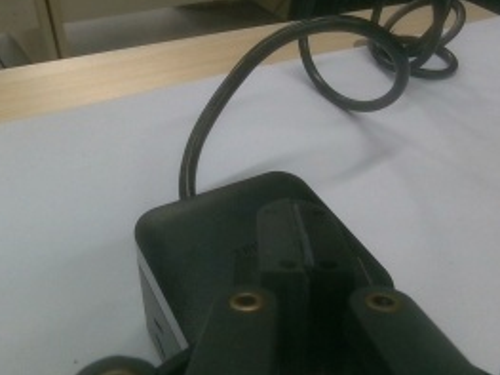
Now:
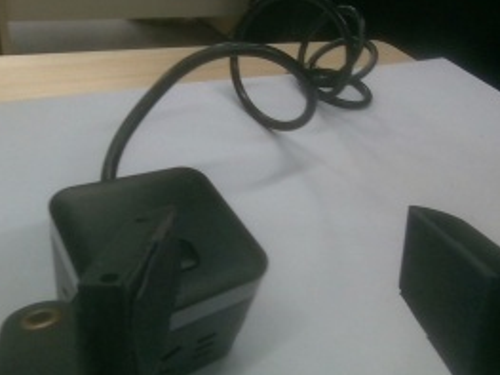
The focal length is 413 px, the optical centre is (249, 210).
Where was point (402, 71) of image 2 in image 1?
[485, 29]
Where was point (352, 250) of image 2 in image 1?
[461, 246]
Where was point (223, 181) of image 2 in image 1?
[305, 176]
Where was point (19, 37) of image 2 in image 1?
[75, 37]
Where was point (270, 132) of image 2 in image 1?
[349, 114]
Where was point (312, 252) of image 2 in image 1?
[415, 251]
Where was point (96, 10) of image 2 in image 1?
[144, 1]
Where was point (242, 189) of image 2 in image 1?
[327, 183]
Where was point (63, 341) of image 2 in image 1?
on the gripper
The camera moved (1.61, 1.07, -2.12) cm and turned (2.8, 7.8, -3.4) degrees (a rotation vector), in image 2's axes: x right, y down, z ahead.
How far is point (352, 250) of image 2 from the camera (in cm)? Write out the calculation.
Match in image 1: (461, 246)
Lens distortion: small
With the camera's turn undone = (461, 246) rotated by (-2.8, -7.8, 3.4) degrees = (392, 274)
Disparity in x = 392 - 352 = 40 px
Pixels from centre = 392 - 249 = 143 px
Depth = (focal length * move right - pixels from centre * move ahead) / disparity = (413 * 1.61 - 143 * (-2.12)) / 40 = (664.93 - (-303.16)) / 40 = 968.09 / 40 = 24.2 cm
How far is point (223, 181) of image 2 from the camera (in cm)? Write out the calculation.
Match in image 1: (305, 176)
Lens distortion: small
With the camera's turn undone = (305, 176) rotated by (-2.8, -7.8, 3.4) degrees = (250, 198)
Disparity in x = 250 - 223 = 27 px
Pixels from centre = 250 - 249 = 1 px
Depth = (focal length * move right - pixels from centre * move ahead) / disparity = (413 * 1.61 - 1 * (-2.12)) / 27 = (664.93 - (-2.12)) / 27 = 667.05 / 27 = 24.7 cm
